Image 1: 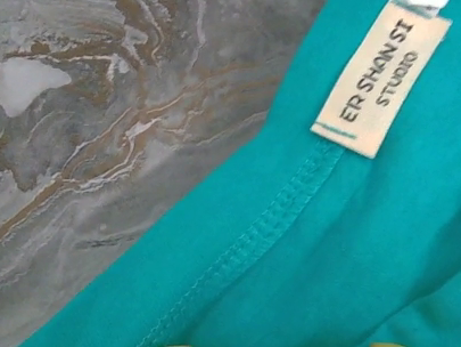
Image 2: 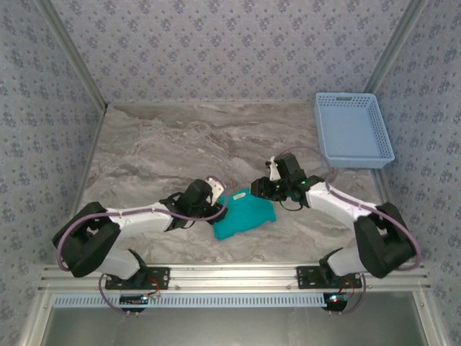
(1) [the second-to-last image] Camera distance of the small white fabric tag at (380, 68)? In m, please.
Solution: 0.102 metres.
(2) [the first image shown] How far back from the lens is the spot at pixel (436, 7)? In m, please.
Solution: 0.104 metres.
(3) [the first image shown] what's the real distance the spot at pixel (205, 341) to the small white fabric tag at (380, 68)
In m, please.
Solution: 0.072 metres.
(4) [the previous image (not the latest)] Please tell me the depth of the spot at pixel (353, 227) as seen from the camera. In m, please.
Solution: 0.096 metres.
